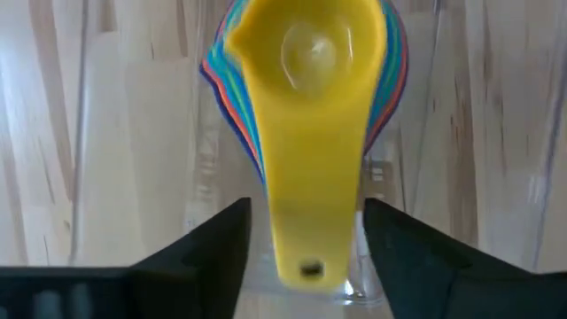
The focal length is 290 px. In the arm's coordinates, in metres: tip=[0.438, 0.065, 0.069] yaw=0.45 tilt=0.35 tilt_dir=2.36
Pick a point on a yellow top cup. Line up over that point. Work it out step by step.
Yellow top cup: at (306, 44)
Where the gripper would land: (312, 210)
Offset right in the picture ≈ -0.002 m
Offset up in the picture ≈ 0.064 m
Picture right, in the arm's axes = (cos(yaw), sin(yaw)) = (cos(0.45), sin(0.45)) = (0.900, 0.435)
Picture up, in the arm's axes = (-sin(yaw), cos(yaw)) = (-0.435, 0.900)
Move = offset right · picture right + offset up · picture up = -0.002 · (0.900, 0.435) + 0.064 · (-0.435, 0.900) = (-0.030, 0.057) m
Target = tip + move = (0.438, 0.065) + (-0.030, 0.057) = (0.408, 0.122) m
Length of the move = √((-0.030)² + 0.057²) = 0.064 m
Lined up already (within 0.02 m)? 0.064 ≥ 0.02, so no
